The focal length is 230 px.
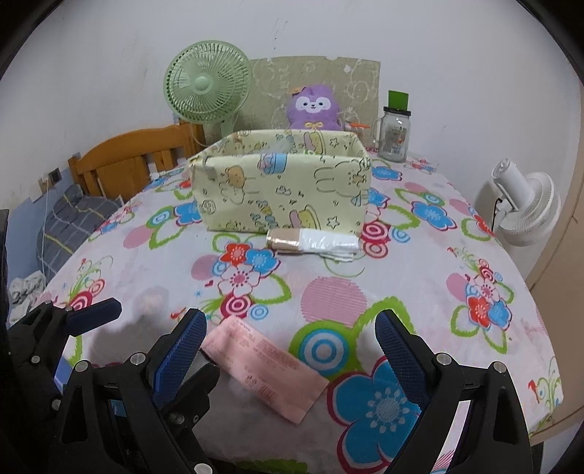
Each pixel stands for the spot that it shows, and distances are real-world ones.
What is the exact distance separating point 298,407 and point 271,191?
19.6 centimetres

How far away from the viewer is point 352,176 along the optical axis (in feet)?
0.67

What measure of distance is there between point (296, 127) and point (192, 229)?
38.8 centimetres

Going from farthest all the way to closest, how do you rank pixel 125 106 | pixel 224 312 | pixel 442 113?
1. pixel 125 106
2. pixel 442 113
3. pixel 224 312

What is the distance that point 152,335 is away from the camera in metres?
0.16

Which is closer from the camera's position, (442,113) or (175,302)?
(175,302)

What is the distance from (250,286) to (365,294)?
0.350 feet

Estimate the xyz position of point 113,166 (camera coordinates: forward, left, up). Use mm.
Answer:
(734, 805, 382)

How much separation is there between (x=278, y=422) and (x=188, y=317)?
0.09 meters

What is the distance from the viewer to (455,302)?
0.577 ft

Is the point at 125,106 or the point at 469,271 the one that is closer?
the point at 469,271

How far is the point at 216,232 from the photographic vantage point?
282 mm

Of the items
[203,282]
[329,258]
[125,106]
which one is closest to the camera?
[203,282]

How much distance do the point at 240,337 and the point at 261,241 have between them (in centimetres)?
13.0

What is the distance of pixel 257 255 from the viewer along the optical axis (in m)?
0.24

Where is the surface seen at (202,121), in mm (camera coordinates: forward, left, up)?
(452, 212, 312)

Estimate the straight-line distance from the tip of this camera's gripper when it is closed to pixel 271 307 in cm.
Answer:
6.4

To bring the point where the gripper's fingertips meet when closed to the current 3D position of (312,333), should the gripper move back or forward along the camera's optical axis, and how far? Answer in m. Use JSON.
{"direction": "forward", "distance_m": 0.039}

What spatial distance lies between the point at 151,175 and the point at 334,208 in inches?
18.92

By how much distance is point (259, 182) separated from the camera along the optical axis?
8.61 inches

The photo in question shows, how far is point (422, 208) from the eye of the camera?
31.6 cm

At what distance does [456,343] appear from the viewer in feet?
0.47

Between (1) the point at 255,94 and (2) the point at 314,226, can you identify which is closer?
(2) the point at 314,226

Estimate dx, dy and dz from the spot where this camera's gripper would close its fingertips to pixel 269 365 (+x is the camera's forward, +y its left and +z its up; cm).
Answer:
(1.1, 1.5, -4.3)

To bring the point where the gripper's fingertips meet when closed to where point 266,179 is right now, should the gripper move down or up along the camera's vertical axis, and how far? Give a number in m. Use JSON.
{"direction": "up", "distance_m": 0.107}

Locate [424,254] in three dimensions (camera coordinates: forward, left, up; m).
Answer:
(0.232, -0.159, -0.006)

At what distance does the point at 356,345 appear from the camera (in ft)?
0.52
